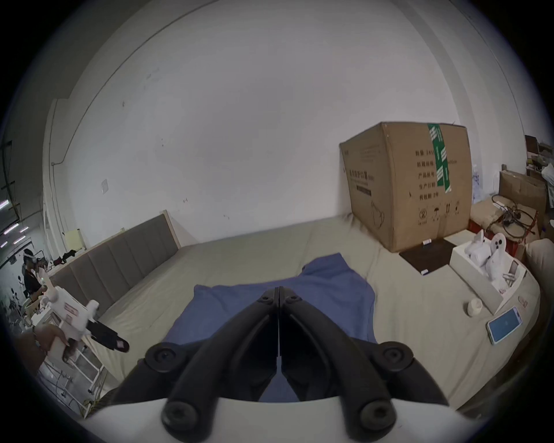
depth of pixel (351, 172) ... 911 millimeters
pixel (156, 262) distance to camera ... 1027 millimeters
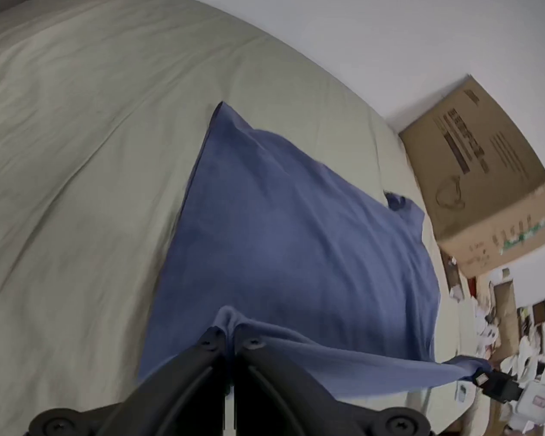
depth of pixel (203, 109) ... 338 millimeters
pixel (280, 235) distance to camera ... 304 millimeters
